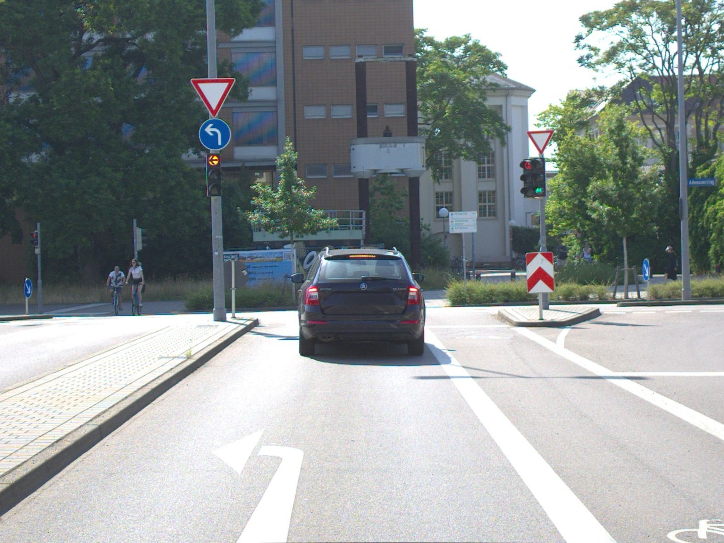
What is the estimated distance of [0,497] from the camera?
8.47 m

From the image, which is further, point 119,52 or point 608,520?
point 119,52

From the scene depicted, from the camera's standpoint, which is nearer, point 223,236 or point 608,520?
point 608,520

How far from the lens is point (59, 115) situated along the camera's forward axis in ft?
220

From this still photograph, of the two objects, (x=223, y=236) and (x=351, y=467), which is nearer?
(x=351, y=467)

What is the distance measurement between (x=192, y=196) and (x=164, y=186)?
185 centimetres

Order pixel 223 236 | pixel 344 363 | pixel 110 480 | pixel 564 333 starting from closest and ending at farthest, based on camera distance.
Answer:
pixel 110 480 < pixel 344 363 < pixel 564 333 < pixel 223 236

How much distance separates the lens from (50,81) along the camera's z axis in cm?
7707

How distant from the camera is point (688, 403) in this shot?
14716 millimetres

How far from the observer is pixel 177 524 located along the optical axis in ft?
27.5

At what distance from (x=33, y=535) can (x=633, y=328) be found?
20.1 meters

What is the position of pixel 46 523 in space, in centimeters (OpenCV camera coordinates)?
(-171, 135, 842)

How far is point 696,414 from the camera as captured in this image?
13890 millimetres

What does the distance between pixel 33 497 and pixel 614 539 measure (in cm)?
345

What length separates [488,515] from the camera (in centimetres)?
868

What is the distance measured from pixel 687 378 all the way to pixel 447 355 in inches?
162

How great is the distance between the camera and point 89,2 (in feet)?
243

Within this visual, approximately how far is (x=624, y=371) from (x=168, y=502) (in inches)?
403

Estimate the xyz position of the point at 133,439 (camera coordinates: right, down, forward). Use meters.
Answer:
(-1.76, 1.28, 12.00)

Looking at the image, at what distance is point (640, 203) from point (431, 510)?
46.1 meters

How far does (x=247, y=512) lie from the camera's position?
8.87 meters

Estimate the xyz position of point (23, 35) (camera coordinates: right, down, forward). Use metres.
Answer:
(-14.18, -9.84, 65.06)

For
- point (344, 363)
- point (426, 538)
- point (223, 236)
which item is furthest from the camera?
point (223, 236)
